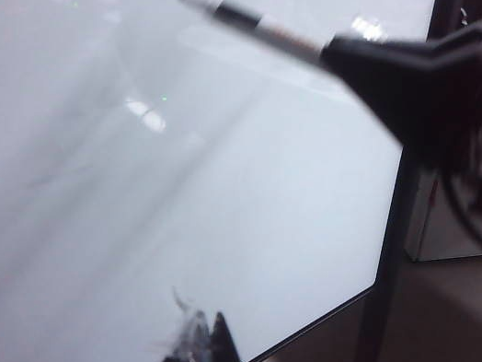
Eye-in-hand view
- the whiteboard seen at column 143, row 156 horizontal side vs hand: Left
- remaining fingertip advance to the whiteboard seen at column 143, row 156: 25.1 centimeters
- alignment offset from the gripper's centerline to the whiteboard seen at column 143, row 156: 8.4 centimeters left, then 9.1 centimeters down
